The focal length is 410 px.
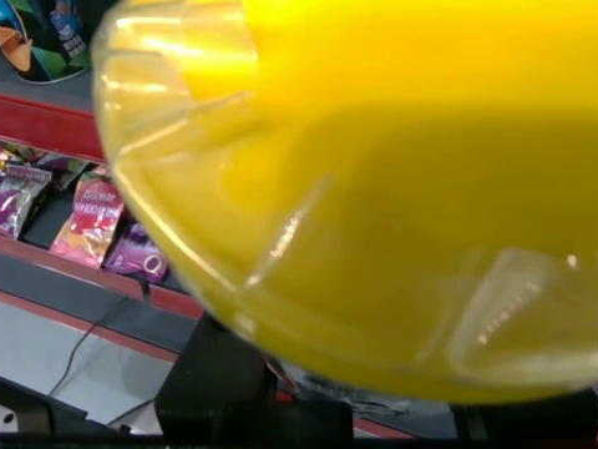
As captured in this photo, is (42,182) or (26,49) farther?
(42,182)

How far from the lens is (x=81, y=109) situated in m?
0.313

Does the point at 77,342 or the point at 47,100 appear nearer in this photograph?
the point at 47,100

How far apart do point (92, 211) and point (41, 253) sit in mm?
126

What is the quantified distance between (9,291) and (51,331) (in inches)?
6.25

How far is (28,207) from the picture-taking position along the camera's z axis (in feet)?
2.594

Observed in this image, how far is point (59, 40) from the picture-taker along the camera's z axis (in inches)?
12.44

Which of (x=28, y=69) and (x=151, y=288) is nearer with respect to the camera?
(x=28, y=69)

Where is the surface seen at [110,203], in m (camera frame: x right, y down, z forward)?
(-0.337, -0.037, 0.756)

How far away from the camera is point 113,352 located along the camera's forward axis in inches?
43.32

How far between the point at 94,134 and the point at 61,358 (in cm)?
100.7

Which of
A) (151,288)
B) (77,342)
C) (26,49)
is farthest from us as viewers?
(77,342)

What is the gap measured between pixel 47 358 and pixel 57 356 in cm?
2.6

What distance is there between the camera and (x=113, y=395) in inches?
41.62

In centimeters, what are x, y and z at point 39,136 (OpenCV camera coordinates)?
(-20.7, -7.0, 33.9)

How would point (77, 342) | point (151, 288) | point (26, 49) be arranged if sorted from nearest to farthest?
point (26, 49), point (151, 288), point (77, 342)

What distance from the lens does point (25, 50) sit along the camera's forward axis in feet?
1.014

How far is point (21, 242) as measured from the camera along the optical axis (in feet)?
2.556

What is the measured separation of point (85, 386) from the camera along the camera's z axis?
107.5 centimetres

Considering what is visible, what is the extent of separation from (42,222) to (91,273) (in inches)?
6.03

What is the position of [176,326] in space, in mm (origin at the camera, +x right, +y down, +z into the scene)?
(-308, 258, 1058)

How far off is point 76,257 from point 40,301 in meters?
0.503

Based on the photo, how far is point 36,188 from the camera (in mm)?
803
